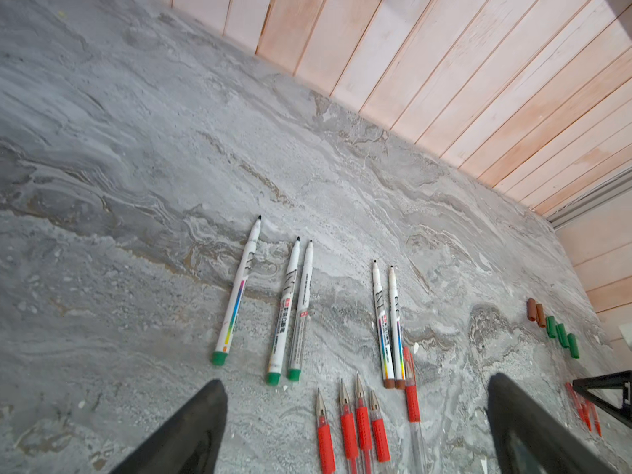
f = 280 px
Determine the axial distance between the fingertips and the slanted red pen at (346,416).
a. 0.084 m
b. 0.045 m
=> a
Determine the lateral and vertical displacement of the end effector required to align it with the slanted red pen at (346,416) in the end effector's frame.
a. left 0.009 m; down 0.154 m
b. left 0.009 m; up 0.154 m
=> a
